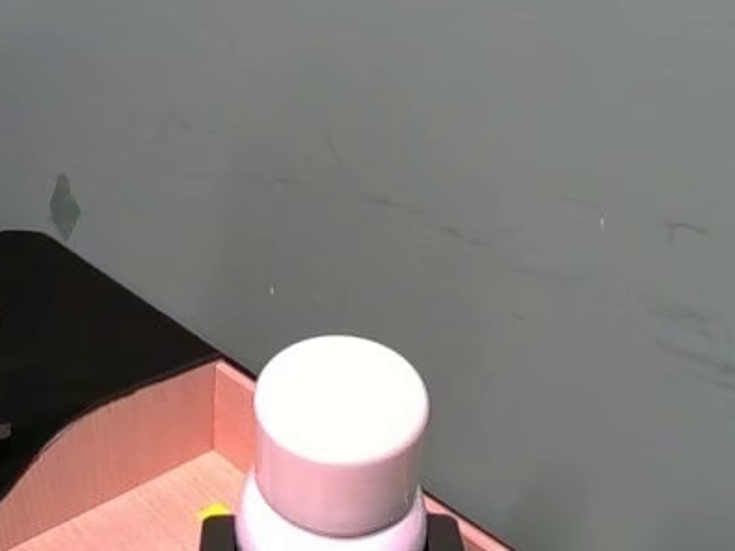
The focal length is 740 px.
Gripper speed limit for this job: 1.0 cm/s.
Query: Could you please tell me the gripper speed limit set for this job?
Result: 1.0 cm/s
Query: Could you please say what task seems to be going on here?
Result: The gripper seems to be holding or picking up a white capped container.
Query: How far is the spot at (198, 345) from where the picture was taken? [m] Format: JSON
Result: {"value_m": 0.637}
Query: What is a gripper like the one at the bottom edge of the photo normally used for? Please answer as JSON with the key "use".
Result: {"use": "grasping and holding objects"}
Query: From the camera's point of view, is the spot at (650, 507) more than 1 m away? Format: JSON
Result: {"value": false}
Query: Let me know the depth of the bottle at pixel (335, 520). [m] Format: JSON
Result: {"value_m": 0.133}
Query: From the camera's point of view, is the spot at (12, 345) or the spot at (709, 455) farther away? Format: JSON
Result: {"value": "spot at (12, 345)"}
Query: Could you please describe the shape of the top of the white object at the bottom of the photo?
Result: It is a short cylinder with a flat, round top.
